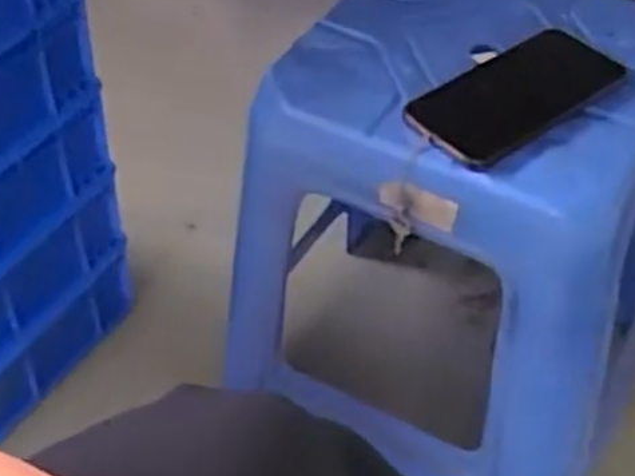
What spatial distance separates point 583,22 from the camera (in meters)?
0.74

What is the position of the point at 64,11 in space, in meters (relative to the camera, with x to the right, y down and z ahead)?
(-0.218, -0.196, 0.806)

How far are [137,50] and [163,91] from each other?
95 millimetres

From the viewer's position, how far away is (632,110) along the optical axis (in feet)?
2.17

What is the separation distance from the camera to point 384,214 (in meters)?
0.68

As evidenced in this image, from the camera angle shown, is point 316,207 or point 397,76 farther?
point 316,207

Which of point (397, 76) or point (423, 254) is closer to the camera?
point (397, 76)

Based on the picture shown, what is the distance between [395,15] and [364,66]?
8.4 cm

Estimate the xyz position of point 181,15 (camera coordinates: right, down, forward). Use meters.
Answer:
(-0.243, -0.398, 1.661)

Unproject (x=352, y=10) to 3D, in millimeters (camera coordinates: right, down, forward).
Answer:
(29, -189, 766)

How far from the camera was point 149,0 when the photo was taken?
169.3 cm

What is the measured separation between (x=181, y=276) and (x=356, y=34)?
0.55 meters

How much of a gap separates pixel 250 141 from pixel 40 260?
305 mm

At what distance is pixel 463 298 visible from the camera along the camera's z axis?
112.9cm

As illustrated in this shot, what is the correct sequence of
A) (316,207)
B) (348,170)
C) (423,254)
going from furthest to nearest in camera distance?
1. (423,254)
2. (316,207)
3. (348,170)

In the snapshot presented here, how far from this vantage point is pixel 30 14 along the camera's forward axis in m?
0.76

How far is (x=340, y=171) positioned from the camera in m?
0.68

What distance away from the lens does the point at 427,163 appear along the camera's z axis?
2.080 feet

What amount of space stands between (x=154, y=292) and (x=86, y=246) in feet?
0.82

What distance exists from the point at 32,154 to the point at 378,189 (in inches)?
13.54

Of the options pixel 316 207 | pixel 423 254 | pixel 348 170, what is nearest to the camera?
pixel 348 170

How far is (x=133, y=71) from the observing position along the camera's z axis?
175.2cm
